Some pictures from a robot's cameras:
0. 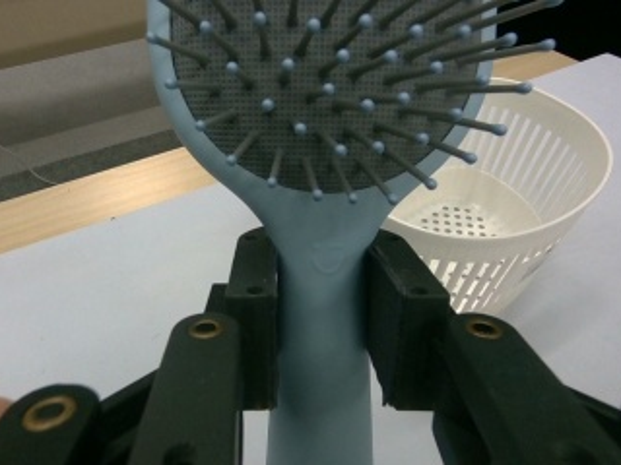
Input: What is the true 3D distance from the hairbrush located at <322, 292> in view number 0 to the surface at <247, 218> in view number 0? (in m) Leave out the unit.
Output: 0.261
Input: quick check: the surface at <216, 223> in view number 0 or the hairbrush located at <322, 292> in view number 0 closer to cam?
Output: hairbrush located at <322, 292> in view number 0
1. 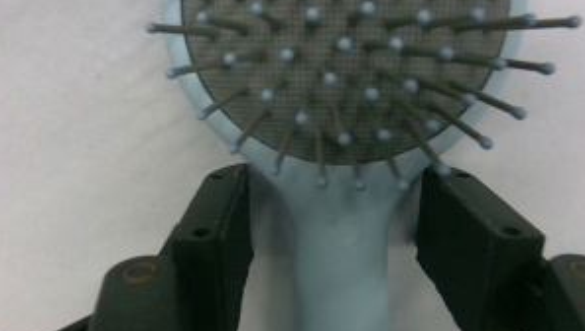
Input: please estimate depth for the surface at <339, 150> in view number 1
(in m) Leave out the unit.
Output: 0.077
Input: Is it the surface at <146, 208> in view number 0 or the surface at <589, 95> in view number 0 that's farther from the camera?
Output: surface at <589, 95> in view number 0
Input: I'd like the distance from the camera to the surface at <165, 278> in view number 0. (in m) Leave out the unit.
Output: 0.299
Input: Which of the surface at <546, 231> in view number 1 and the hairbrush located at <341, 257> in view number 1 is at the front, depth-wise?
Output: hairbrush located at <341, 257> in view number 1
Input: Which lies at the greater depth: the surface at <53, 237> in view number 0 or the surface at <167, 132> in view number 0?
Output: surface at <167, 132> in view number 0
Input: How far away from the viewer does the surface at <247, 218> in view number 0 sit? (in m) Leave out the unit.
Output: 0.344
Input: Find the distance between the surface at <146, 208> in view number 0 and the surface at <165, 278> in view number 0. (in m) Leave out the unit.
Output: 0.081
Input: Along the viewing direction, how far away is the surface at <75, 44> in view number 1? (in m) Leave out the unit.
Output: 0.103
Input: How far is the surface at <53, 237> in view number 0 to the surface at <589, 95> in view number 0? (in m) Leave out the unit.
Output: 0.564
